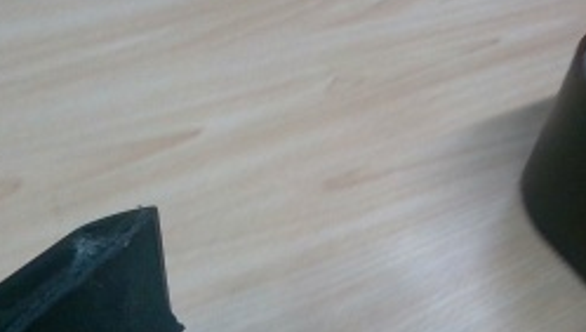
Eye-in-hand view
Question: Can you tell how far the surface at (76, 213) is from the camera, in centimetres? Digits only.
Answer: 20.4

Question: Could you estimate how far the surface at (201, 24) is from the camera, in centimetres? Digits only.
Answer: 29.3

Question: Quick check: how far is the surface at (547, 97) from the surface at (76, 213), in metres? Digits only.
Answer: 0.223

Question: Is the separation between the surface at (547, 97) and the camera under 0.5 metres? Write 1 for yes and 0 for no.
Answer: 1

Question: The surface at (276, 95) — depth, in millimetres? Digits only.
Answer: 251

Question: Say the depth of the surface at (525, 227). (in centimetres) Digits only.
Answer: 19.4

